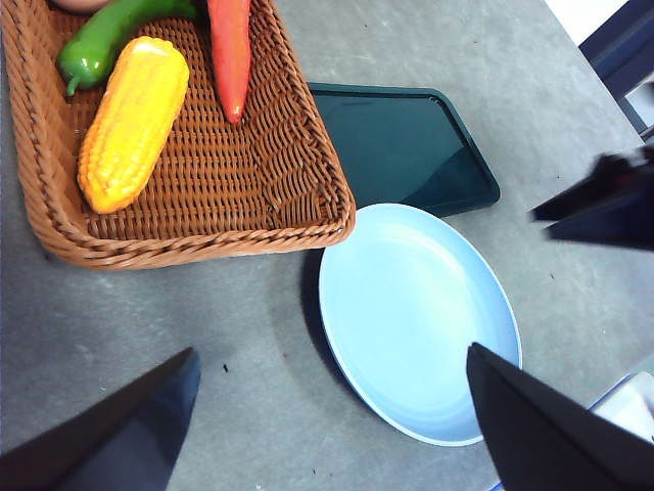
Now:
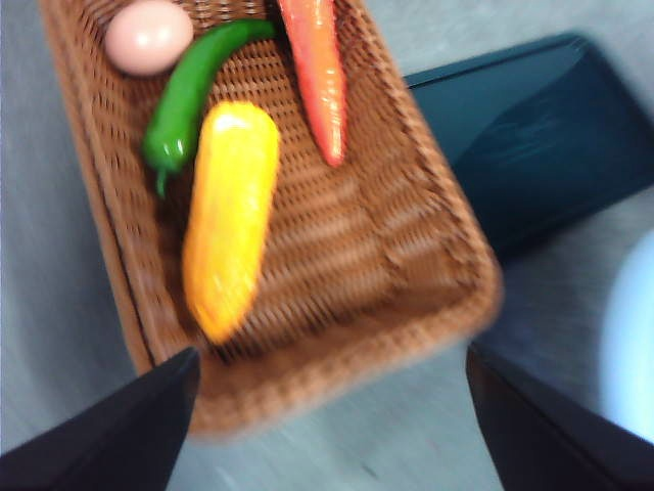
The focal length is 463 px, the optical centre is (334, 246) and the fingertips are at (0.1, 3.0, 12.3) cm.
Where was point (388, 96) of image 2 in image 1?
[288, 73]
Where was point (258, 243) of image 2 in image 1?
[158, 143]
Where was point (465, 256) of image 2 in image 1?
[333, 195]
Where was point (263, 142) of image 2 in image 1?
[176, 70]
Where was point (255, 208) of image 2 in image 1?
[162, 113]
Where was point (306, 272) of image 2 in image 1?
[195, 196]
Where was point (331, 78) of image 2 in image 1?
[240, 50]
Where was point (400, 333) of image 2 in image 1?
[273, 234]
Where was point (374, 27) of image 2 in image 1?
[282, 24]
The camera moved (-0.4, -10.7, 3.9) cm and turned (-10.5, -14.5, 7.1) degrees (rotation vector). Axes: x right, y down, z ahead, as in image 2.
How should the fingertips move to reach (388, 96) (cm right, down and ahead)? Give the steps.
Same point in image 1: (288, 73)
Lens distortion: small
With the camera's turn undone = (288, 73) rotated by (10.5, 14.5, -7.1) degrees = (378, -32)
Disparity in y = -32 - 96 = -128 px
Pixels from centre = -32 - 246 = -278 px
Depth = (focal length · move down - pixels from centre · move ahead) / disparity = (463 · (-10.7) - (-278) · 3.9) / (-128) = (-4954.1 - (-1084.2)) / (-128) = -3869.9 / (-128) = 30.2 cm
Right of the camera = (x - centre x) · depth / focal length = (388 - 334) · 30.2 / 463 = 3.5 cm
Down from the camera = (y - centre y) · depth / focal length = (96 - 246) · 30.2 / 463 = -9.8 cm
Offset = (right, down, depth) - fingertips = (3.5, -9.8, 30.2) - (0.1, 3.0, 12.3) = (3.4, -12.8, 17.9) cm
If I closed now, would that point be between the fingertips? no
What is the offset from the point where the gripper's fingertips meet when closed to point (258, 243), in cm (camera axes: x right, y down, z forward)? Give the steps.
Same point in image 1: (158, 143)
Lens distortion: small
With the camera's turn undone = (158, 143) rotated by (10.5, 14.5, -7.1) degrees = (261, 75)
Disparity in y = 75 - 243 = -168 px
Pixels from centre = 75 - 246 = -171 px
Depth = (focal length · move down - pixels from centre · move ahead) / disparity = (463 · (-10.7) - (-171) · 3.9) / (-168) = (-4954.1 - (-666.9)) / (-168) = -4287.2 / (-168) = 25.5 cm
Right of the camera = (x - centre x) · depth / focal length = (258 - 334) · 25.5 / 463 = -4.2 cm
Down from the camera = (y - centre y) · depth / focal length = (243 - 246) · 25.5 / 463 = -0.2 cm
Offset = (right, down, depth) - fingertips = (-4.2, -0.2, 25.5) - (0.1, 3.0, 12.3) = (-4.3, -3.2, 13.2) cm
If I closed now, would that point be between the fingertips? no
